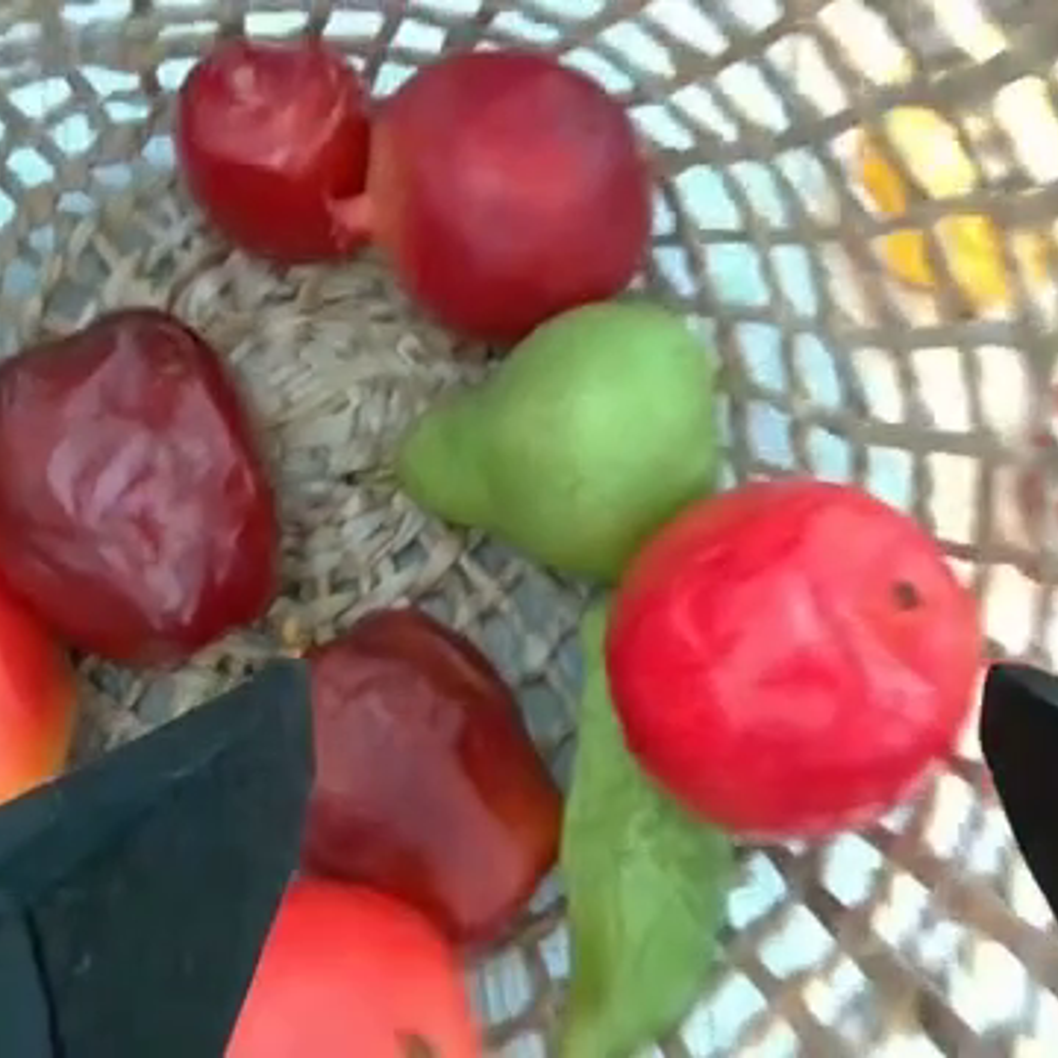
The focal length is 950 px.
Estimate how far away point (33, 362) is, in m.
0.23
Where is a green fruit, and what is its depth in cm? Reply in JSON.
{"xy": [559, 456], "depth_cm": 23.5}
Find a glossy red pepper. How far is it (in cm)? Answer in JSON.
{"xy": [121, 483], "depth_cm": 22.7}
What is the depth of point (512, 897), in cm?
22.4
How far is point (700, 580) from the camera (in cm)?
19.3
